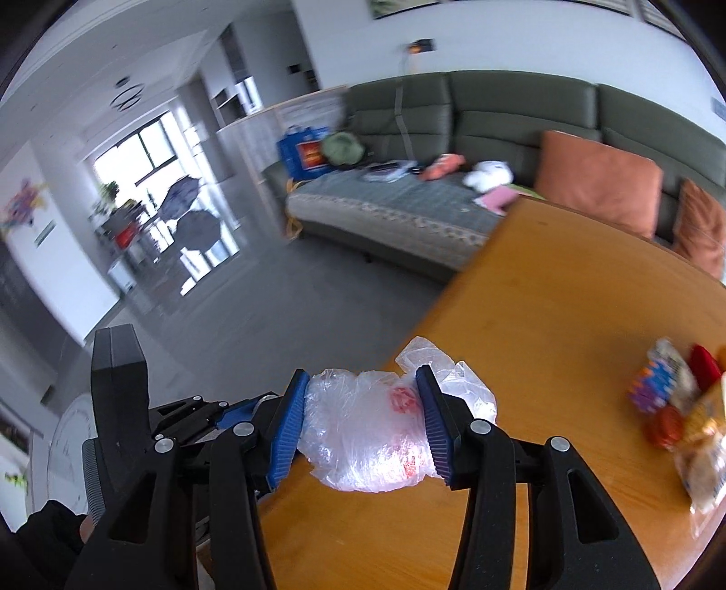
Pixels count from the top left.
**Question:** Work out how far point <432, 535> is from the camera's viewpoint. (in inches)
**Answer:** Its depth is about 6.3 inches.

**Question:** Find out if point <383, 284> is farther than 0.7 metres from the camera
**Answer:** Yes.

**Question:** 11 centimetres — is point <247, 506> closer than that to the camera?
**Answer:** Yes.

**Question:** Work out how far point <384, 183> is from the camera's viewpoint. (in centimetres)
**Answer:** The camera is 123.1 centimetres from point <384, 183>.

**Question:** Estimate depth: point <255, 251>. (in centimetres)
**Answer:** Roughly 200.5 centimetres from the viewpoint.

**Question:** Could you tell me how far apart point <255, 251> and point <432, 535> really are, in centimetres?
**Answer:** 213.3 centimetres or so.

